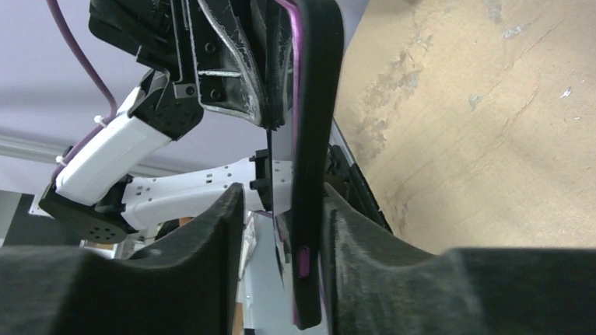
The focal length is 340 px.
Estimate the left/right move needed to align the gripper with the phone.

right 7 mm

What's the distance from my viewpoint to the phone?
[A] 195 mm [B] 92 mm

B

